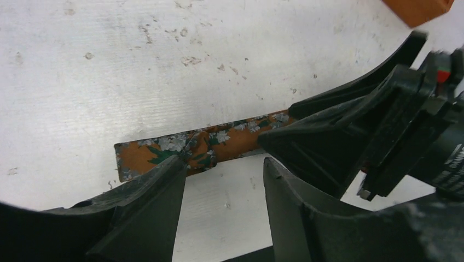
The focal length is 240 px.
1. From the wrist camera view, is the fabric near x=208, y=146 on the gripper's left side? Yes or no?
Yes
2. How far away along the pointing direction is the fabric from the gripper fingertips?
57 millimetres
